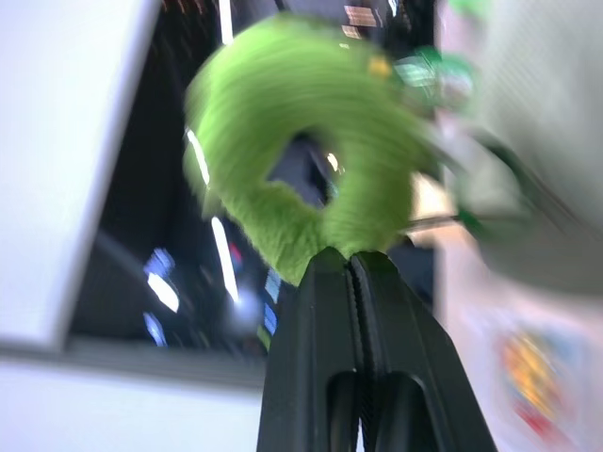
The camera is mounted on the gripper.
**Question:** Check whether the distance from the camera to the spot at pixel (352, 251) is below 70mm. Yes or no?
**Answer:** no

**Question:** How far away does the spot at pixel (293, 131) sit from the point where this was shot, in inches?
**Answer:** 4.1in

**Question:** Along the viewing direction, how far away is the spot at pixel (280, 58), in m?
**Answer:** 0.098m

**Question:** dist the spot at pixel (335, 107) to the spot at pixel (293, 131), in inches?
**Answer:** 0.6in

